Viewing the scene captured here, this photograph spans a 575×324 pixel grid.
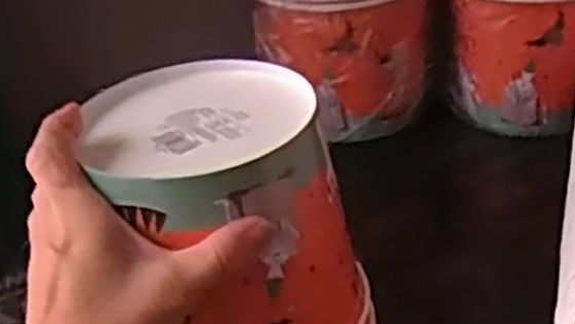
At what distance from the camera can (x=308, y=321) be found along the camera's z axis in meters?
0.43

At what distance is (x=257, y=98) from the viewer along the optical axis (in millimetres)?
458

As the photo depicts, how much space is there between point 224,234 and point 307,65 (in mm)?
331

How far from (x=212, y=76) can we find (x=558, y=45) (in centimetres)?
30.8

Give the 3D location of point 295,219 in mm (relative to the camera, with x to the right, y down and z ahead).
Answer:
(4, 29, 411)

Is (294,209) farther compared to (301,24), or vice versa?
(301,24)

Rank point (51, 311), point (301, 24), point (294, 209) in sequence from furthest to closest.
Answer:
point (301, 24) → point (294, 209) → point (51, 311)

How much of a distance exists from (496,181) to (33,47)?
402 millimetres

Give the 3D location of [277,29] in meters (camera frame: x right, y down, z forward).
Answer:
(-0.007, -0.106, 0.670)

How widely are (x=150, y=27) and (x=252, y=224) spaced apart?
1.147ft

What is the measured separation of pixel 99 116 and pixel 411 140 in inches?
14.18

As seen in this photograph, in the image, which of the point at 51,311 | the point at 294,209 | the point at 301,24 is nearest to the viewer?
the point at 51,311

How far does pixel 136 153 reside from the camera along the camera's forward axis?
42.8cm

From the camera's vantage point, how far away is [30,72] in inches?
25.82

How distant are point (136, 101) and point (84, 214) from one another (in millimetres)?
107

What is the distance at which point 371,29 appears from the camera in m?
0.68

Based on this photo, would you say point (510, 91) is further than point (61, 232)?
Yes

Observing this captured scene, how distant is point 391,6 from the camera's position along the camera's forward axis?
0.68m

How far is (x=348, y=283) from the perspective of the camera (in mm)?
461

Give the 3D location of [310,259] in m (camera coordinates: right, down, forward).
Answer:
(0.012, 0.051, 0.424)

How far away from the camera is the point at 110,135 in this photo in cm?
44.5

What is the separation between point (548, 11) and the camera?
24.95 inches
